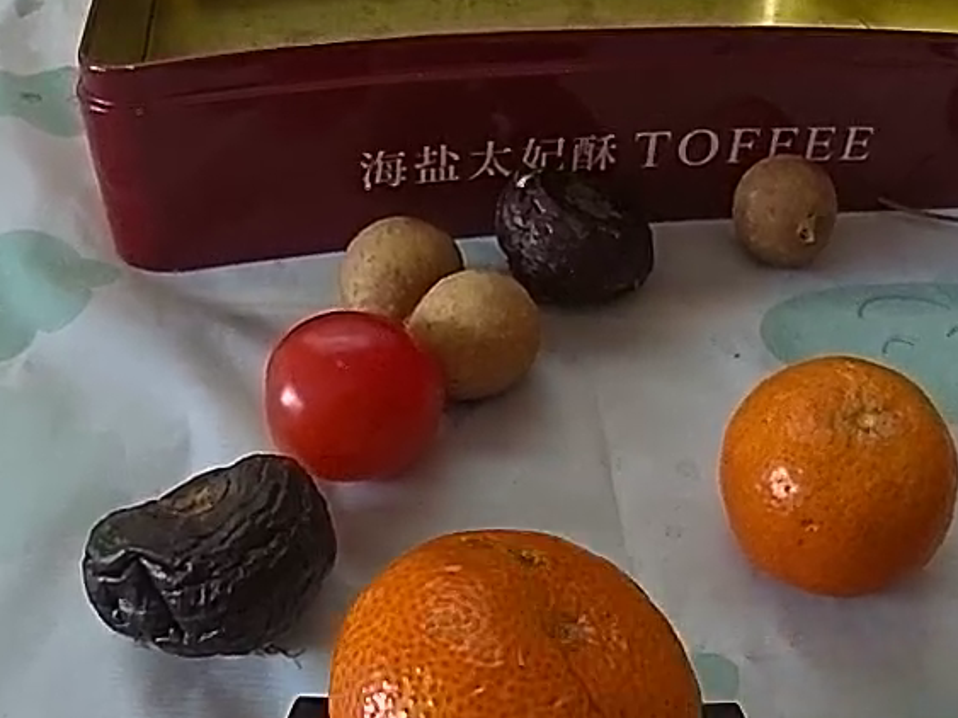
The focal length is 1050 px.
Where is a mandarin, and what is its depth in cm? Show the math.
Position in the image: (518, 710)
Endpoints: (329, 713), (700, 713)
Size in pixels = 700 − 329 = 371 px
Actual size ≈ 3.8 cm
Distance from the camera = focal length × actual size ÷ size in pixels = 1050 × 3.8 ÷ 371 = 10.8 cm
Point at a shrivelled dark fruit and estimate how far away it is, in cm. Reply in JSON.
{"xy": [211, 557], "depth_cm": 14.3}
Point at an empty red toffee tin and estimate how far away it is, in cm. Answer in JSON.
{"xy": [565, 143], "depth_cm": 22.1}
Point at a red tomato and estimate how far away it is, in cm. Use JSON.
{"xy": [351, 395], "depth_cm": 17.3}
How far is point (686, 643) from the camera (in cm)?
16.9
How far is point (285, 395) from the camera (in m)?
0.173
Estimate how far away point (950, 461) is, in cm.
16.2
